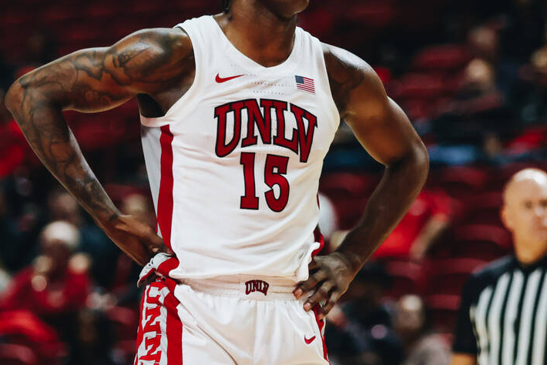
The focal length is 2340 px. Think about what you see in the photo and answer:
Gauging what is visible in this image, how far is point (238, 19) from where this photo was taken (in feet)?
20.3

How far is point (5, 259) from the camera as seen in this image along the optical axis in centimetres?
1925

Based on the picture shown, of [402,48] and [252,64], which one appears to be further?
[402,48]

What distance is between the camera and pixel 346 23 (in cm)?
2383

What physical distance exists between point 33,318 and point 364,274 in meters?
2.69

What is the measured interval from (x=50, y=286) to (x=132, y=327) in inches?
41.1

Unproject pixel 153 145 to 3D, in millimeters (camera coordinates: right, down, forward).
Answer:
(-313, -98, 6130)

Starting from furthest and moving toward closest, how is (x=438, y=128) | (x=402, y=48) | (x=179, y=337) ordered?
1. (x=402, y=48)
2. (x=438, y=128)
3. (x=179, y=337)

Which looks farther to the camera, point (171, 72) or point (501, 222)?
point (501, 222)

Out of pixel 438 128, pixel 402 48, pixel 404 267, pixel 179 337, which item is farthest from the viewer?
pixel 402 48

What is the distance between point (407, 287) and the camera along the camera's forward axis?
631 inches

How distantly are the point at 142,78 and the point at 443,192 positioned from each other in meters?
11.9

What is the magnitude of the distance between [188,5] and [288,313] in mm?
21926

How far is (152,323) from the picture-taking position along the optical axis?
232 inches

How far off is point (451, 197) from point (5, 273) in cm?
350

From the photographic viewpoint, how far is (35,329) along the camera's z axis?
16502mm

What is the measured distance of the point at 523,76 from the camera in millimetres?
19527

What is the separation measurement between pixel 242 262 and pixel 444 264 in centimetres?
1034

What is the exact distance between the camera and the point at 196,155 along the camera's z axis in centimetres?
595

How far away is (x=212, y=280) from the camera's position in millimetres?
5837

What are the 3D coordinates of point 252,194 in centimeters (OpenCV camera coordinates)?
(-5, 3, 591)

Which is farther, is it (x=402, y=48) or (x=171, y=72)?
(x=402, y=48)

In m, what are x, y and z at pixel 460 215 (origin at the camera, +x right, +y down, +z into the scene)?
(1.37, 0.24, 17.17)
